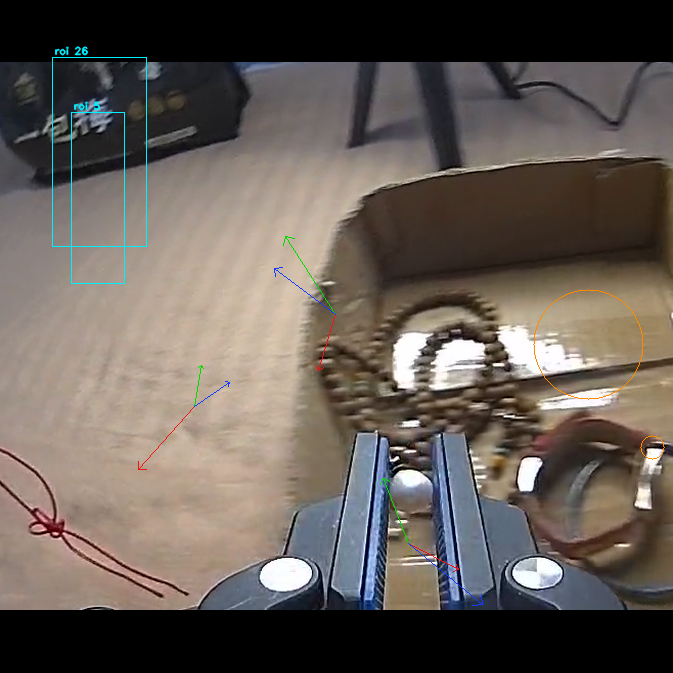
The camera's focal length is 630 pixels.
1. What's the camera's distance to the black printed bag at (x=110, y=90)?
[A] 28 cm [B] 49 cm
[B]
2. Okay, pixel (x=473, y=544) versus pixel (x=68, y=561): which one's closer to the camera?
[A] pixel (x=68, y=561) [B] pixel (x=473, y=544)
[B]
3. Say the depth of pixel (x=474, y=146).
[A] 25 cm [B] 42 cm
[B]
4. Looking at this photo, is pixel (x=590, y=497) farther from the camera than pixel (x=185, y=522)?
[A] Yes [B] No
[B]
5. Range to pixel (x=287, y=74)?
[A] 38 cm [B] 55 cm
[B]
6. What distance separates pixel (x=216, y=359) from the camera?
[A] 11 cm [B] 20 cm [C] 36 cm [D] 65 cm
[C]
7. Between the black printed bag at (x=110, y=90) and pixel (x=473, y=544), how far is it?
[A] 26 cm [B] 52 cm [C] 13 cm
[B]
